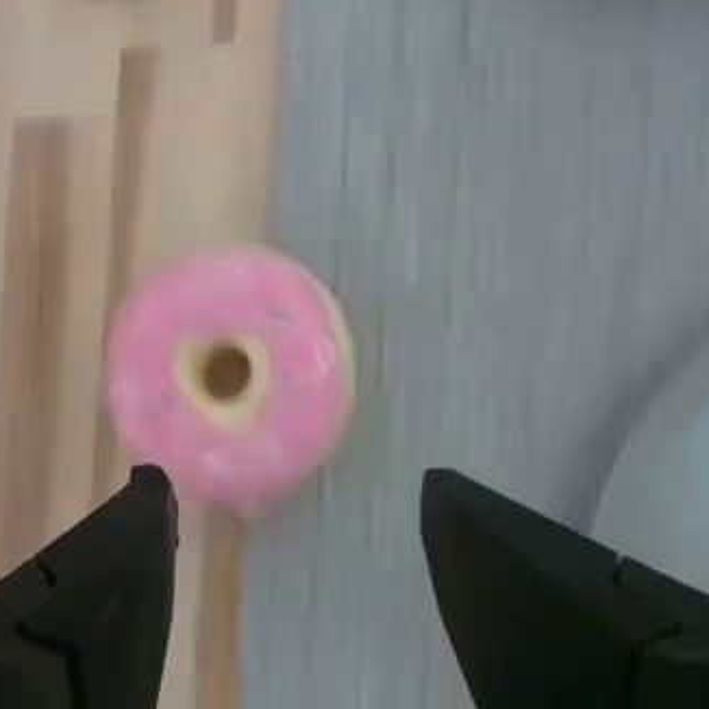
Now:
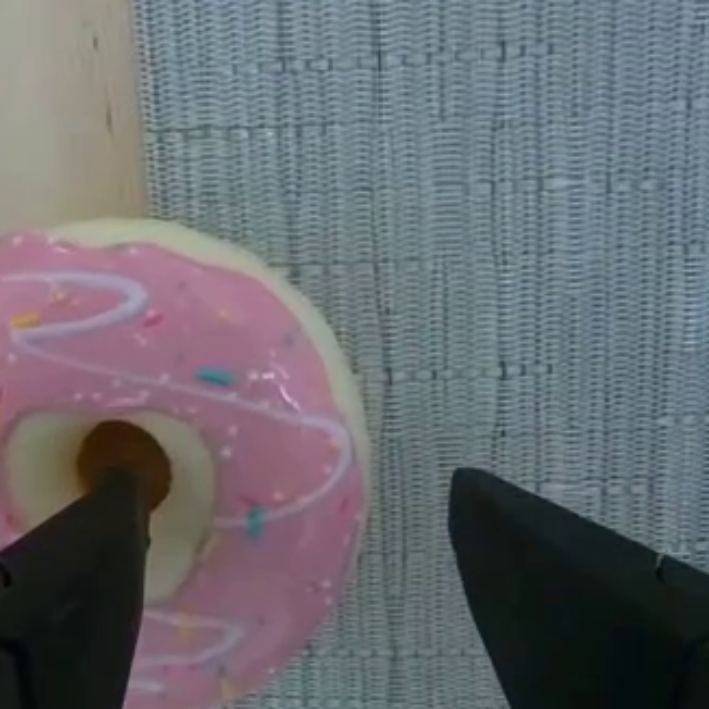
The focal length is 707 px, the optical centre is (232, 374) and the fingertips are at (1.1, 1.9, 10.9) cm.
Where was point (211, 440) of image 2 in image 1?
[270, 349]
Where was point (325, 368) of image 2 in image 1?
[329, 318]
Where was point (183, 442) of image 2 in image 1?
[257, 348]
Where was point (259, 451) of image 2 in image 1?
[292, 353]
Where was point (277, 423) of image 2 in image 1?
[302, 341]
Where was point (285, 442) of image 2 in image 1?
[305, 349]
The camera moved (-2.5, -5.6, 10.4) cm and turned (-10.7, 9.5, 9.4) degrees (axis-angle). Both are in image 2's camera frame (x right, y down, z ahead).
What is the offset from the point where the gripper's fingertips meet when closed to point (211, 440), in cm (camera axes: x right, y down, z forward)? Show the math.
In image 1: (270, 349)
Lens distortion: small
Without the rotation = (270, 349) rotated by (10.7, -9.5, -9.4) degrees = (136, 218)
Disparity in y = 218 − 440 = -222 px
Pixels from centre = 218 − 374 = -156 px
Depth = (focal length × move down − pixels from centre × move ahead) ÷ disparity = (707 × (-5.6) − (-156) × 10.4) ÷ (-222) = (-3959.2 − (-1622.4)) ÷ (-222) = -2336.8 ÷ (-222) = 10.5 cm
Right of the camera = (x − centre x) × depth ÷ focal length = (211 − 232) × 10.5 ÷ 707 = -0.3 cm
Down from the camera = (y − centre y) × depth ÷ focal length = (440 − 374) × 10.5 ÷ 707 = 1.0 cm
Offset = (right, down, depth) − fingertips = (-0.3, 1.0, 10.5) − (1.1, 1.9, 10.9) = (-1.4, -0.9, -0.4) cm
Is that point where the fingertips would close? yes
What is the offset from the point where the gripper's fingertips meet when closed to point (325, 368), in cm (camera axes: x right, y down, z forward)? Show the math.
In image 1: (329, 318)
Lens distortion: small
Without the rotation = (329, 318) rotated by (10.7, -9.5, -9.4) degrees = (191, 177)
Disparity in y = 177 − 368 = -191 px
Pixels from centre = 177 − 374 = -197 px
Depth = (focal length × move down − pixels from centre × move ahead) ÷ disparity = (707 × (-5.6) − (-197) × 10.4) ÷ (-191) = (-3959.2 − (-2048.8)) ÷ (-191) = -1910.4 ÷ (-191) = 10.0 cm
Right of the camera = (x − centre x) × depth ÷ focal length = (325 − 232) × 10.0 ÷ 707 = 1.3 cm
Down from the camera = (y − centre y) × depth ÷ focal length = (368 − 374) × 10.0 ÷ 707 = -0.1 cm
Offset = (right, down, depth) − fingertips = (1.3, -0.1, 10.0) − (1.1, 1.9, 10.9) = (0.2, -2.0, -0.9) cm
Is that point where the fingertips would close? no
